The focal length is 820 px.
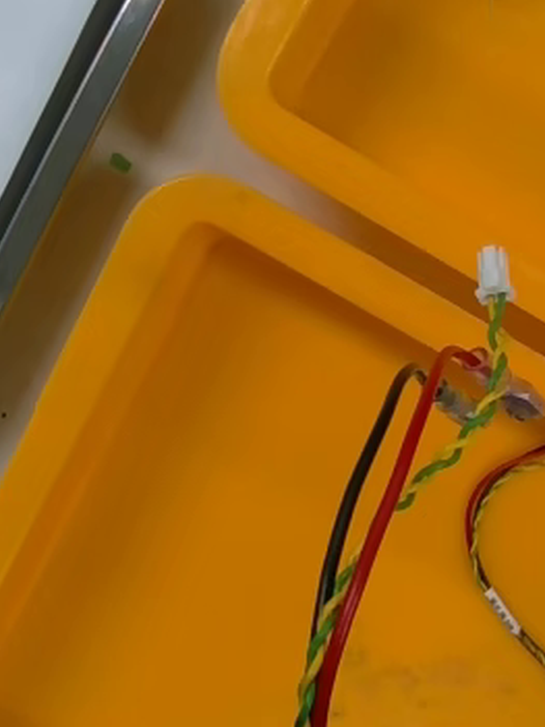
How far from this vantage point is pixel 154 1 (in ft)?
0.901

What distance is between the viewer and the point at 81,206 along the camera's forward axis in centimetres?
31.7

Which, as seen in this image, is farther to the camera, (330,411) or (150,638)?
(150,638)

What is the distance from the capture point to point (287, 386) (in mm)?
323

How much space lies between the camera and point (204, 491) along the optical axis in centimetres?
33.2

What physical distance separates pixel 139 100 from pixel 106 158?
2.5 centimetres

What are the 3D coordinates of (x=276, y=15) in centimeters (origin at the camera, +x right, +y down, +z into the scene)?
(0.1, -10.0, 23.8)

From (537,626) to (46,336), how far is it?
0.233m

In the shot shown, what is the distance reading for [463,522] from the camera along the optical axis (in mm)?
328

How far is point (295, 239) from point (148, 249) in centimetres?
4.5

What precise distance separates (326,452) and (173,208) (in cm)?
12.5

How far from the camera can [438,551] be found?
0.331 meters

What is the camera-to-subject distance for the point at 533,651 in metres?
0.334

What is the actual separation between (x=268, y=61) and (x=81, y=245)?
0.116m

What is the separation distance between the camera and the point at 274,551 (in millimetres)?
335

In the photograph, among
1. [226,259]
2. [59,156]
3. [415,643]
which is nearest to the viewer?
[59,156]

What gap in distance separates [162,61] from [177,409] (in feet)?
0.432

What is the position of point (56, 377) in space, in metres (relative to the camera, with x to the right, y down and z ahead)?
(-0.068, 0.005, 0.261)

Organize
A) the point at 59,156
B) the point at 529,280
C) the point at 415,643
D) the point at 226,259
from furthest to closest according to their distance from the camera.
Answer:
the point at 415,643 > the point at 226,259 > the point at 59,156 > the point at 529,280

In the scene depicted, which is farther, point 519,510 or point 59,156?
point 519,510

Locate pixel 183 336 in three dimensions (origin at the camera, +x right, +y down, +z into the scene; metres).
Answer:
(-0.035, -0.010, 0.322)

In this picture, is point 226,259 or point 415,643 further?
point 415,643

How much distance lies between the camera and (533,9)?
0.291m
